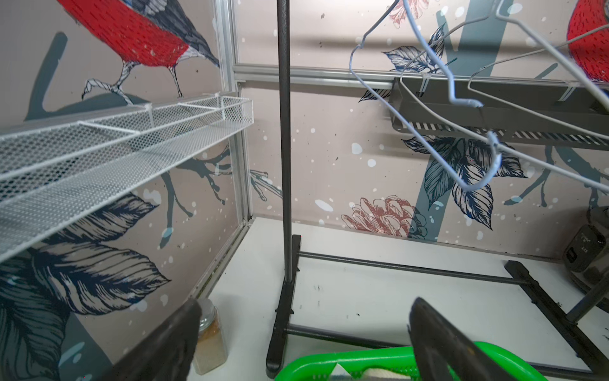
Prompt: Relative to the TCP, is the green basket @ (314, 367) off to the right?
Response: yes

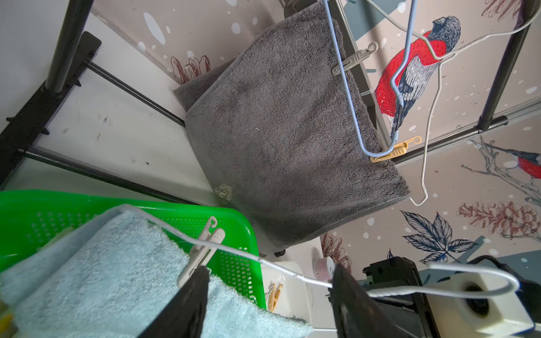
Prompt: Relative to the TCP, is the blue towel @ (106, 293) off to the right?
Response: no

